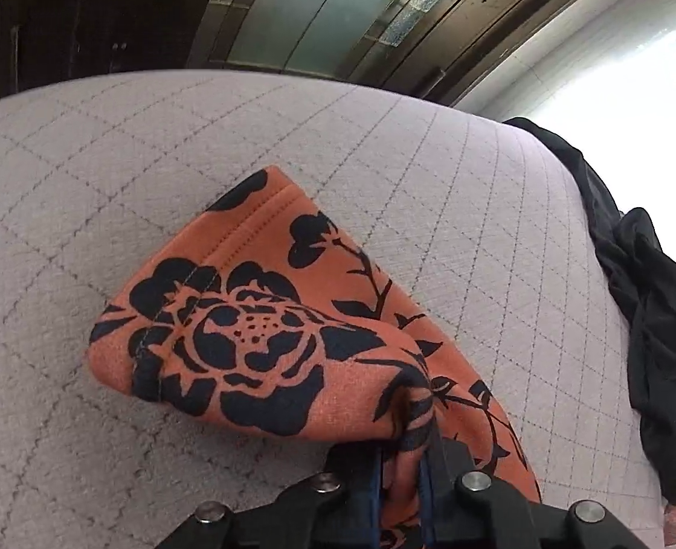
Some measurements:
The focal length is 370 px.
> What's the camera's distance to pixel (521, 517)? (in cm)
I'd say 5.4 centimetres.
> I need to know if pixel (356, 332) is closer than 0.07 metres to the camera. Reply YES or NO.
NO
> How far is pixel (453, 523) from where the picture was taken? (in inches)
It's roughly 2.4 inches from the lens.
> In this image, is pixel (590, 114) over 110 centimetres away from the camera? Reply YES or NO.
NO
